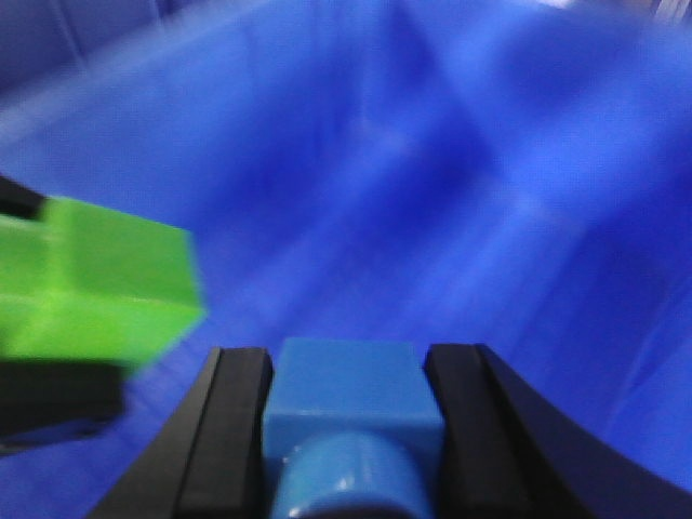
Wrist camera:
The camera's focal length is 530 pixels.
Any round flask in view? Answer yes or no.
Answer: No
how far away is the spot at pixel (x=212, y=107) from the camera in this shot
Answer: About 33.1 centimeters
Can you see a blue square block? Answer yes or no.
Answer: Yes
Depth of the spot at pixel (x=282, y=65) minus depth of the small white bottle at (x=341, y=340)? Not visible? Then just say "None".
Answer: None
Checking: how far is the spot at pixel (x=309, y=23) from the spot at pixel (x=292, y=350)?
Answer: About 31.5 centimeters
